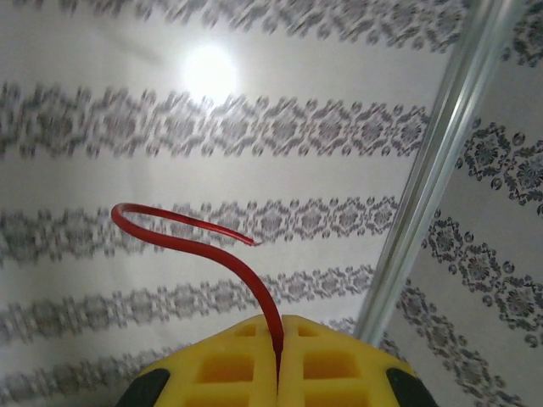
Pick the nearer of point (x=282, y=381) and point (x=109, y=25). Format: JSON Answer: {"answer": "point (x=282, y=381)"}
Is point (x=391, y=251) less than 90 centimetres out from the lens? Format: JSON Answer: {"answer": true}
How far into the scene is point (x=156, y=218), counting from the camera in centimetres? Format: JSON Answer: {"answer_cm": 40.7}
